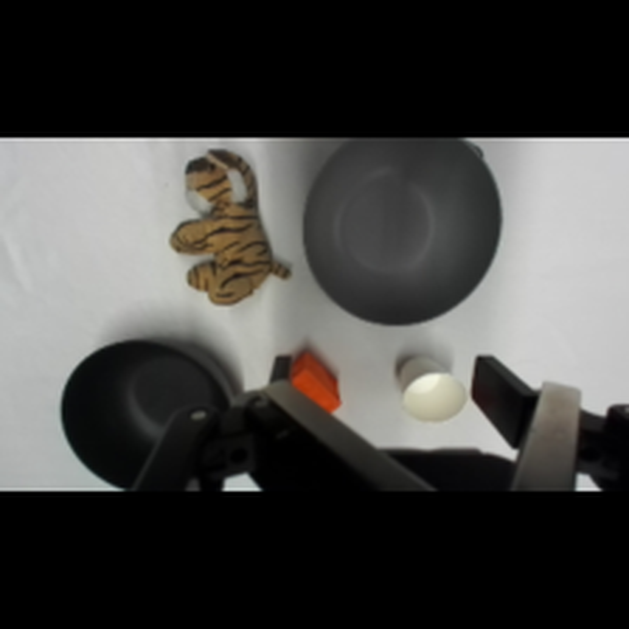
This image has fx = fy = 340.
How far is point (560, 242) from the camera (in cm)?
36.7
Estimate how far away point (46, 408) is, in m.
0.407
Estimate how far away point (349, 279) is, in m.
0.357
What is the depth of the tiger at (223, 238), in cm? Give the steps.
Actual span: about 12.5 cm
Edge pixels: (195, 162), (245, 296)
Span in pixels = sqrt((245 - 195)^2 + (296 - 162)^2) = 143 px
Distance from the camera = focal length * actual span / span in pixels = 340 * 12.5 / 143 = 29.7 cm
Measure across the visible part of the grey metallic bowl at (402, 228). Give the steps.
Actual span: about 17.9 cm
Edge pixels: (304, 231), (498, 231)
Span in pixels = 498 - 304 = 194 px
